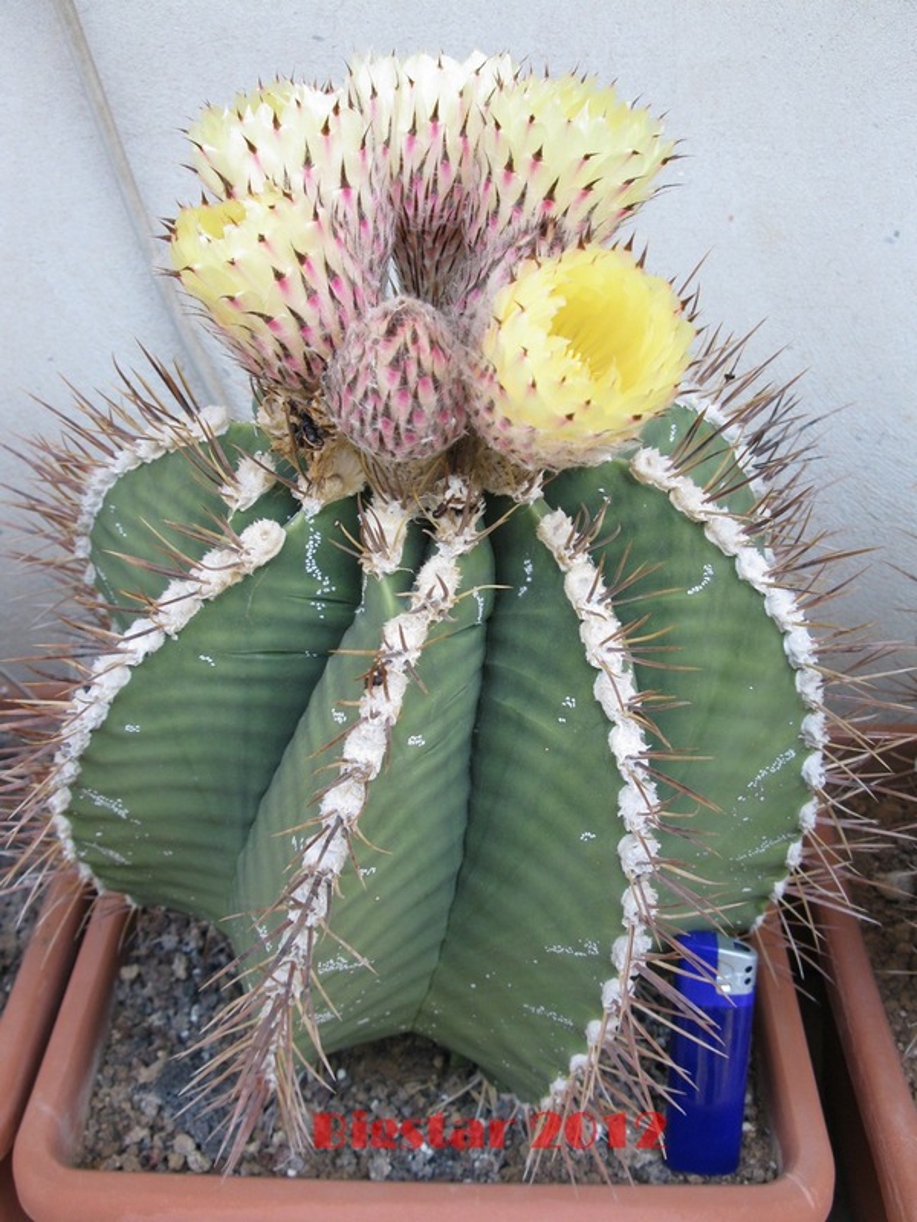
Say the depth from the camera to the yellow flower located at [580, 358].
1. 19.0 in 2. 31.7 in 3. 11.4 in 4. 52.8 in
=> 1.
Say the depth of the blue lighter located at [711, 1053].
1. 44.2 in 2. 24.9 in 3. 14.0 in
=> 2.
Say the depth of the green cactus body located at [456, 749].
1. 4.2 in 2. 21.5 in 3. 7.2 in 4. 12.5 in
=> 2.
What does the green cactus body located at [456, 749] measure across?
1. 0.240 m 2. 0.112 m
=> 1.
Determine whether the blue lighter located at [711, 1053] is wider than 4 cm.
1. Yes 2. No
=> 2.
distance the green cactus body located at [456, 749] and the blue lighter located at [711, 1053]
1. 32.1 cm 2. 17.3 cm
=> 2.
